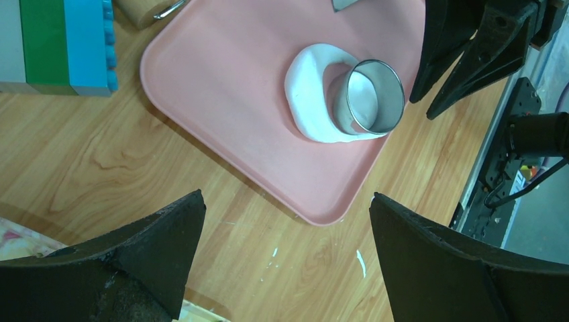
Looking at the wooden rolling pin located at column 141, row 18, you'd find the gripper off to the right in this shot.
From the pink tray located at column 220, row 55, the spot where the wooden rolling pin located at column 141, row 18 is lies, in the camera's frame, 4cm left, 1cm up and 5cm back.
